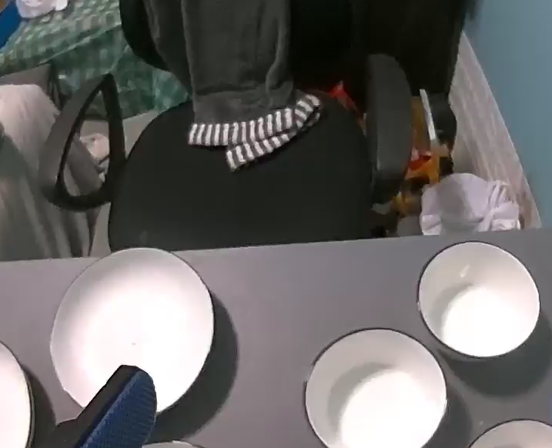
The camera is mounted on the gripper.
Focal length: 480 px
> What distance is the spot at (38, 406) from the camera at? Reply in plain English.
It's about 418 millimeters away.
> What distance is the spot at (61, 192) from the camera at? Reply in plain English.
It's about 693 millimeters away.
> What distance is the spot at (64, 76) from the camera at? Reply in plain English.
It's about 1471 millimeters away.
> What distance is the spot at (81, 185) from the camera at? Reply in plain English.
It's about 1332 millimeters away.
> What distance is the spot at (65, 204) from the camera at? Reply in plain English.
It's about 710 millimeters away.
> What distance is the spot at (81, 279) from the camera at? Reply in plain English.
It's about 452 millimeters away.
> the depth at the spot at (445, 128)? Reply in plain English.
1217 millimeters or so.
